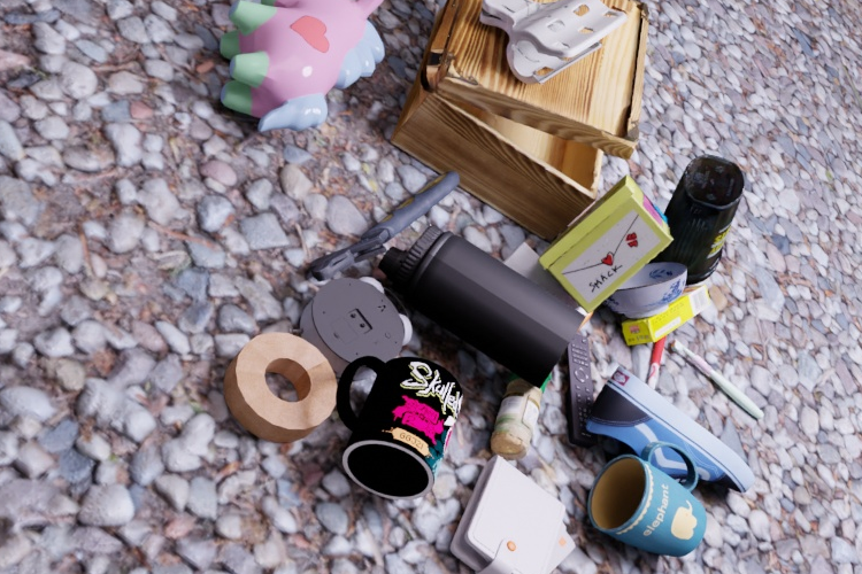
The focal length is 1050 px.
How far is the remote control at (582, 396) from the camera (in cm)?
114.6
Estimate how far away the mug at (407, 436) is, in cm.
92.7
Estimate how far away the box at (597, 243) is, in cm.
113.8
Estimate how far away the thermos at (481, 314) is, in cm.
104.2
